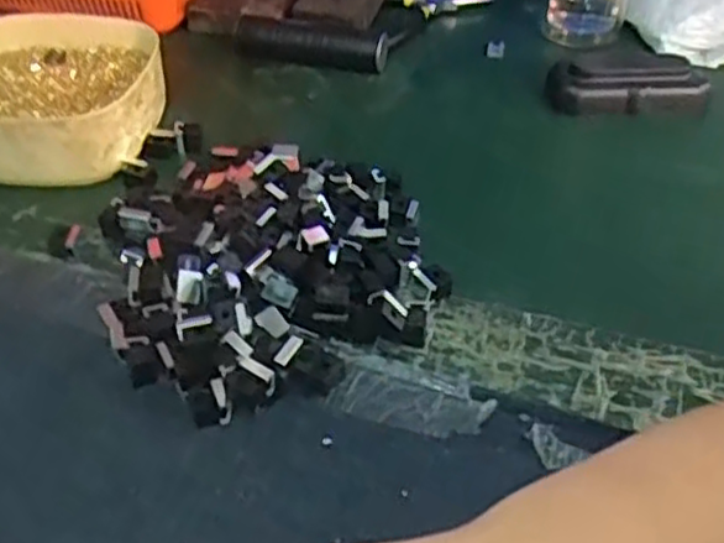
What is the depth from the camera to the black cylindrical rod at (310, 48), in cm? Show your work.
Edge pixels: (233, 35), (387, 54)
True span across the line of sight ~ 11.6 cm
Span in pixels = sqrt((387 - 233)**2 + (54 - 35)**2) = 155 px
Focal length ~ 860 px
Depth = focal length * true span / span in pixels = 860 * 11.6 / 155 = 64.4 cm
